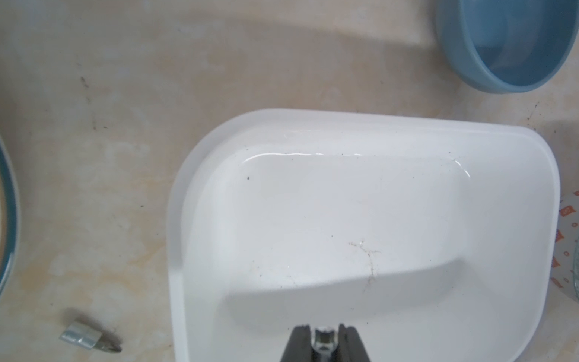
Quick one: depth of the spot at pixel x=110, y=303, in millimeters?
168
So how far away from us is the spot at pixel x=74, y=274 in this picture, in millimeters?
163
distance from camera to the spot at pixel x=436, y=301, in millimeters?
217
Range to the spot at pixel x=76, y=342, in millimeters?
163
Please tell me the depth of the spot at pixel x=59, y=269 as seen from the camera. Use millimeters.
161
Tell me the distance from the camera to the spot at pixel x=266, y=160. Use millimeters.
175
For this image, determine the depth of the spot at pixel x=273, y=311. Use millimeters.
188
